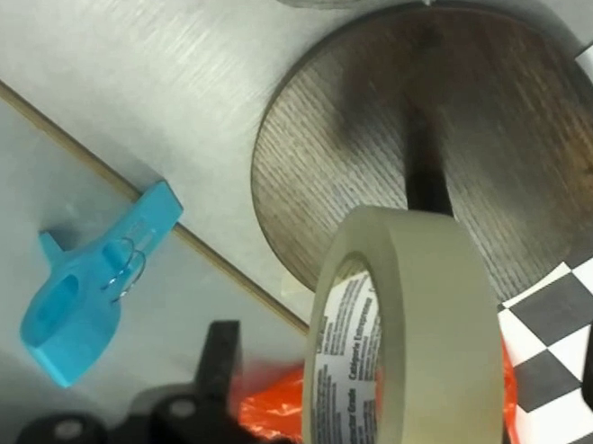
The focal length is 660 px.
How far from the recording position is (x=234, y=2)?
0.999 feet

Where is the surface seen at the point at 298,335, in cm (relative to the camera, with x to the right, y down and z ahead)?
(0.1, 7.0, 39.8)

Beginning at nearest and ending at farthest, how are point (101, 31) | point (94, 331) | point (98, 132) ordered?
1. point (94, 331)
2. point (101, 31)
3. point (98, 132)

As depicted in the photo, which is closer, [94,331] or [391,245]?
[391,245]

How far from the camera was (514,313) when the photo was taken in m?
0.380

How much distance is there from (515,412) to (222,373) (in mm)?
333

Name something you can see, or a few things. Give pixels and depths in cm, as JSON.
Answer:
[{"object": "stand", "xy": [428, 191], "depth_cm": 31.8}]

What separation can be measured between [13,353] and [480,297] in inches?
13.51

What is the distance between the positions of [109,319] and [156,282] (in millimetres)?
96

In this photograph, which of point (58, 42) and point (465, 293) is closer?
point (465, 293)

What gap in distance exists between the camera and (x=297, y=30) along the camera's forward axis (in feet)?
1.015

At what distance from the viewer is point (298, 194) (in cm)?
34.1

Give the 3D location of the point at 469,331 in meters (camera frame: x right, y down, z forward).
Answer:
(0.046, 0.030, 0.177)

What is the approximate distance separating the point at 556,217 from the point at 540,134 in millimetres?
47

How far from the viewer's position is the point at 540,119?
31.0 cm

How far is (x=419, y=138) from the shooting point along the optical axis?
32.0cm

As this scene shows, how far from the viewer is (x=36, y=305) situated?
0.289m

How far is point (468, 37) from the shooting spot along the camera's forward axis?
0.295m
